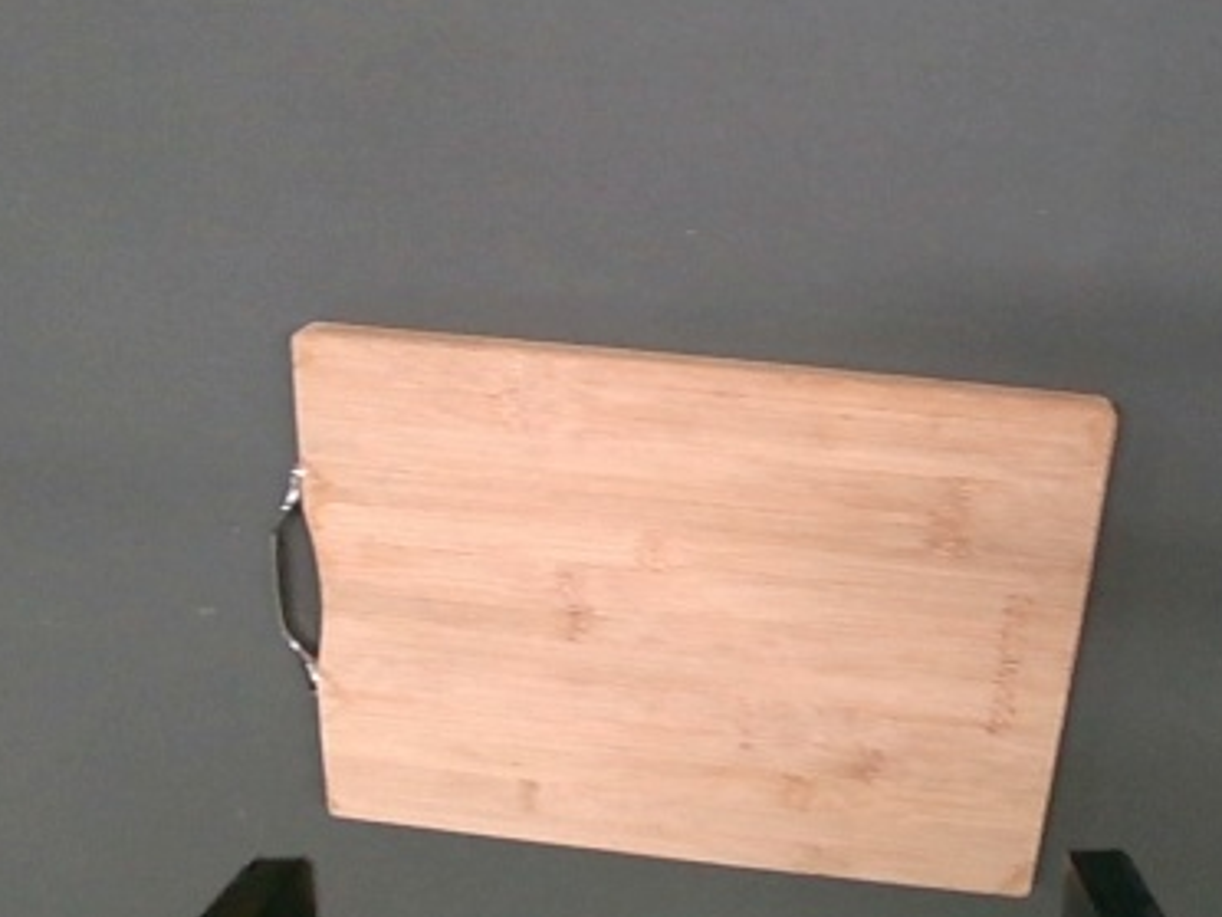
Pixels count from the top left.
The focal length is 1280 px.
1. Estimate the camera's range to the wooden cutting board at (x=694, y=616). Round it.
About 54 cm from the camera.
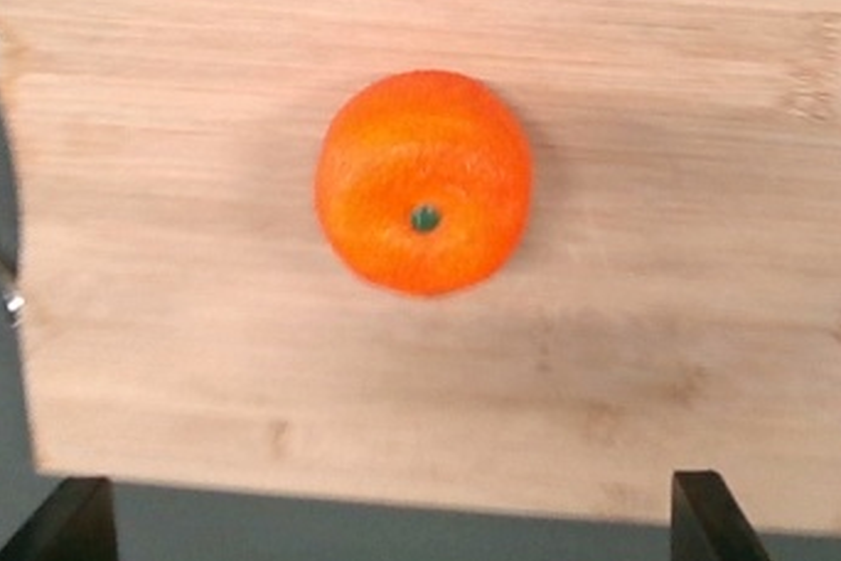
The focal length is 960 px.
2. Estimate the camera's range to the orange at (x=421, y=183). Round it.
About 27 cm from the camera.
